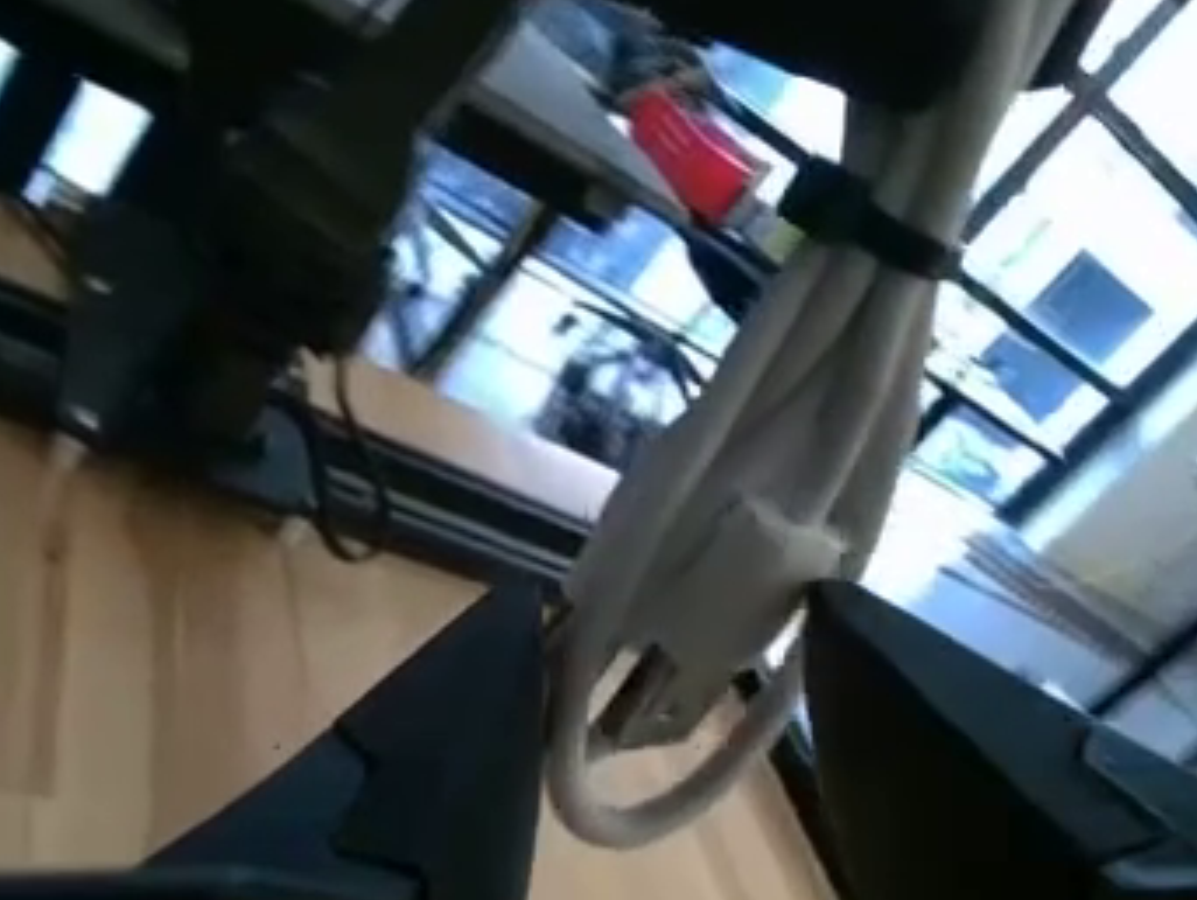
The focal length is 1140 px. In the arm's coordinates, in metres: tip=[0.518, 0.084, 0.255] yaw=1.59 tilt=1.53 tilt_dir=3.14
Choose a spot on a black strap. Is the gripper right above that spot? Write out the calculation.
Black strap: pixel (827, 204)
Spot straight below the gripper: (692, 619)
Gap right in the picture: about -0.014 m (as if seen from straight overhead; perspective puts the point's pixel right of the landing spot)
Gap up in the picture: about 0.003 m
Picture right, in the arm's axes = (cos(yaw), sin(yaw)) = (cos(1.59), sin(1.59)) = (-0.019, 1.000)
Picture up, in the arm's axes = (-sin(yaw), cos(yaw)) = (-1.000, -0.019)
Move = gap right * picture right + gap up * picture up = -0.014 * (-0.019, 1.000) + 0.003 * (-1.000, -0.019) = (-0.003, -0.014) m
Target = tip + move = (0.518, 0.084) + (-0.003, -0.014) = (0.515, 0.070) m
Distance to move = sqrt((-0.003)^2 + (-0.014)^2) = 0.014 m
Lined up (within 0.02 m)? 0.014 < 0.02, so yes
